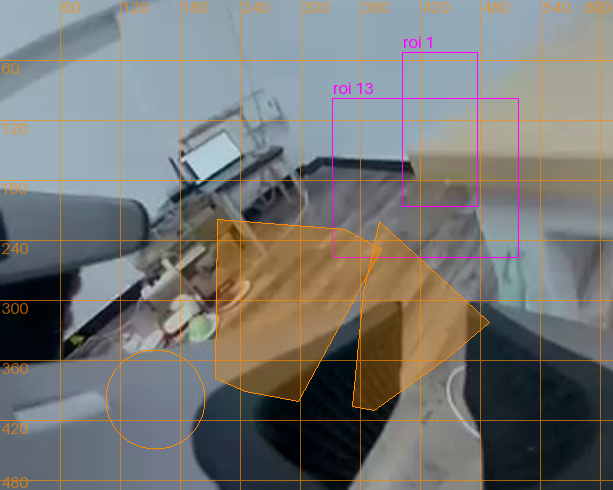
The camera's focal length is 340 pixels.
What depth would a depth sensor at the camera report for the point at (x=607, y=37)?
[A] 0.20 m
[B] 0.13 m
A
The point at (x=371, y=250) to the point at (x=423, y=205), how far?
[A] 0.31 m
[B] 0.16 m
A
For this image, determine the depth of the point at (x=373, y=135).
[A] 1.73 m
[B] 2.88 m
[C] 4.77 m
A
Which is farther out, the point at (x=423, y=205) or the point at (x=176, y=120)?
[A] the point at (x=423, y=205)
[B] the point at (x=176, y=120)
B
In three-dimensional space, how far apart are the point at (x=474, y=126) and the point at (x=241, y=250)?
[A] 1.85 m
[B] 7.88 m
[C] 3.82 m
A
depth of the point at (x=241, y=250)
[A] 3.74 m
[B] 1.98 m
B
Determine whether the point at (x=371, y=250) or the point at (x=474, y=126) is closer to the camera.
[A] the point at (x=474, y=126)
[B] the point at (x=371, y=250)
A
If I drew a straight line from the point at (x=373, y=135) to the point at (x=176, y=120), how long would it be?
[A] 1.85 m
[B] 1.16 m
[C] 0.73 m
B
